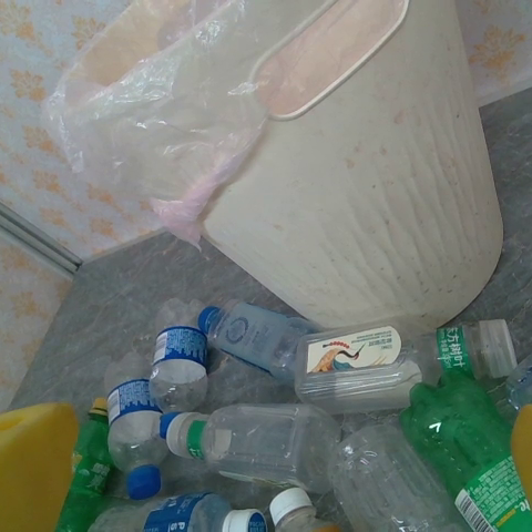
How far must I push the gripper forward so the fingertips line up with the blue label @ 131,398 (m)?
0.28 m
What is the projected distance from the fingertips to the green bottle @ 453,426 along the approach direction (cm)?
13 cm
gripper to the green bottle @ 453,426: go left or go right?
right
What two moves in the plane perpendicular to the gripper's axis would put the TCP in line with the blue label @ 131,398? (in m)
0.17 m left and 0.25 m down
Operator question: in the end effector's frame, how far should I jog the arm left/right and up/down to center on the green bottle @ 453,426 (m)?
0.10 m right and 0.14 m down
